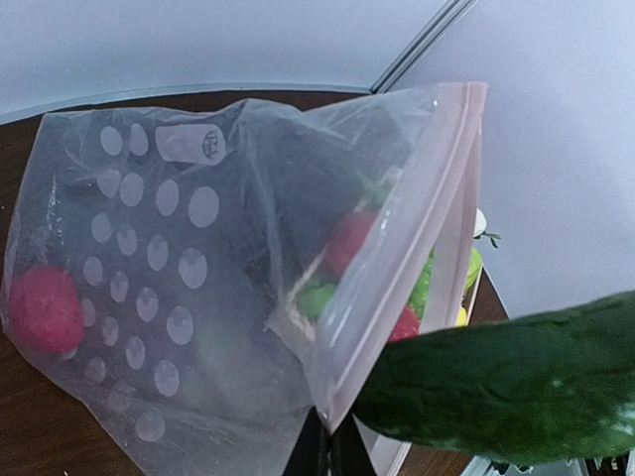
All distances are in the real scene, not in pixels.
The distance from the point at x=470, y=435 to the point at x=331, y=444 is 3.4 centimeters.
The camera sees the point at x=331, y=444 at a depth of 7.5 centimeters.
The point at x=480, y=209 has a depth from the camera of 65.8 centimeters.
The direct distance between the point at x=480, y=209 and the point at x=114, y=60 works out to 71.4 centimeters.
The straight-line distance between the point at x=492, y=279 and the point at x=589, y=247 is 23.2 centimeters.
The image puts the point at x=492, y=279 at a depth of 67.5 centimeters.
